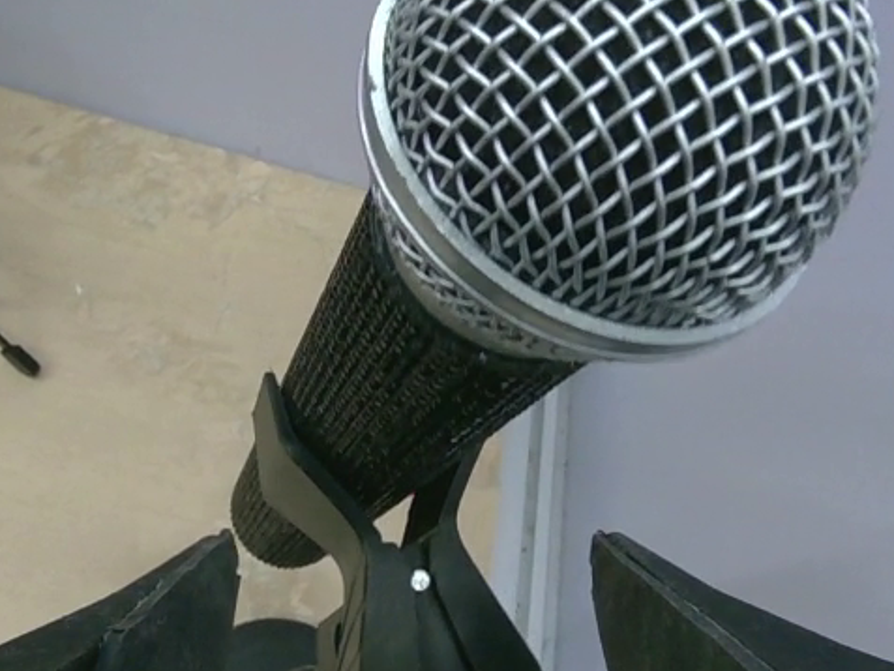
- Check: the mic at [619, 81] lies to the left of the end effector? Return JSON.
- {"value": false}
